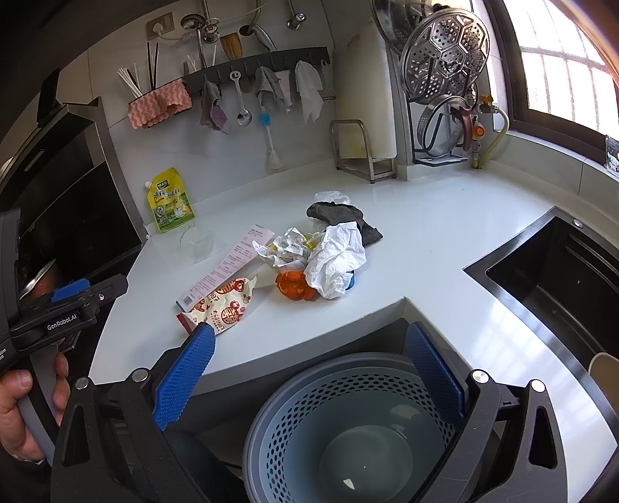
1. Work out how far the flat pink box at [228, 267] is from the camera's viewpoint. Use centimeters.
Depth: 35.1 cm.
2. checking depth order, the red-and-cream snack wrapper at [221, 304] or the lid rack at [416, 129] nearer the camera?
The red-and-cream snack wrapper is closest.
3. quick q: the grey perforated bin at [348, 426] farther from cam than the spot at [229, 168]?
nope
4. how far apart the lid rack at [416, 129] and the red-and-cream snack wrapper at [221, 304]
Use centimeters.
Somewhere around 57.5 cm.
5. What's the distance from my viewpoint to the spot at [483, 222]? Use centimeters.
34.4 cm, roughly.
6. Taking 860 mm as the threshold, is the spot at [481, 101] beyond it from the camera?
nope
